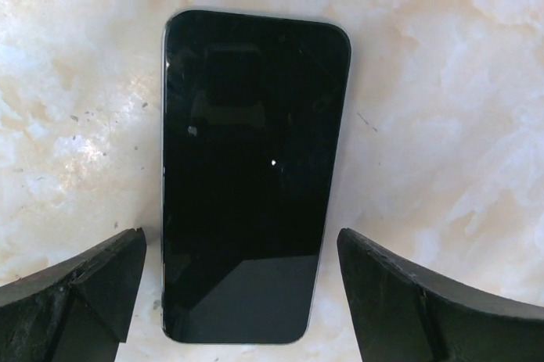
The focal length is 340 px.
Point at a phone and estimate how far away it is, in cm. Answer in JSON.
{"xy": [255, 68], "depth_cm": 12.9}
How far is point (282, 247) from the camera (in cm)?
15.5
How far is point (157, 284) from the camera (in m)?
0.160
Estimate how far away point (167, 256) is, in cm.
15.1
